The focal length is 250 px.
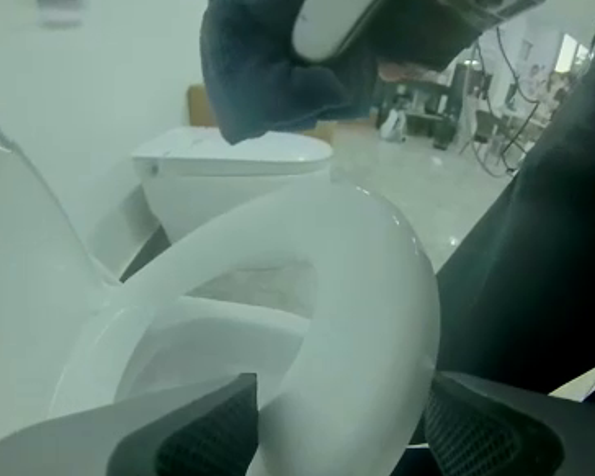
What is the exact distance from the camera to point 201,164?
2.474ft

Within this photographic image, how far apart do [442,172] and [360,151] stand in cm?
90.1

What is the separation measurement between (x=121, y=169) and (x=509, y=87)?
4596 millimetres

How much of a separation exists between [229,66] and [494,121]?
4.21m

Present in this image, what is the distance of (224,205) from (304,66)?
31.21 inches

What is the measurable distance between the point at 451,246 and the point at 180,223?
1382 mm

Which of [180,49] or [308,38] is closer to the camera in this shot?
[308,38]

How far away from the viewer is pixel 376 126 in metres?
3.45

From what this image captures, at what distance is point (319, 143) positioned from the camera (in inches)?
37.70

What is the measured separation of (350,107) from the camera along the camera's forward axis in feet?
0.34

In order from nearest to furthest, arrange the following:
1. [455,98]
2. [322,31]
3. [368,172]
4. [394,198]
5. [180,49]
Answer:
[322,31] < [180,49] < [394,198] < [368,172] < [455,98]

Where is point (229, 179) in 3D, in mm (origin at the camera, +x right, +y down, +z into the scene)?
(-218, -188, 787)

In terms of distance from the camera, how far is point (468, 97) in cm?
289.4

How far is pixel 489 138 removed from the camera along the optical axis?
2863mm

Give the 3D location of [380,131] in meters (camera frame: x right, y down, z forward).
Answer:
(1.082, -1.465, 3.111)

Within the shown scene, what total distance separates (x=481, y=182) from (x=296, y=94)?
2969 millimetres

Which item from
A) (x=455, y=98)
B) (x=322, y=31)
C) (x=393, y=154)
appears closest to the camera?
(x=322, y=31)

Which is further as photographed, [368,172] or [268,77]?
[368,172]

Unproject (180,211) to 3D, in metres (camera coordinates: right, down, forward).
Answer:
(-0.415, -0.094, 0.860)

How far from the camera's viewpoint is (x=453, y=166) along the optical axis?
8.341ft

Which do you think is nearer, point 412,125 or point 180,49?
point 180,49

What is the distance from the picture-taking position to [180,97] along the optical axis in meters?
1.21

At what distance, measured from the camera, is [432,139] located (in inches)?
130.09
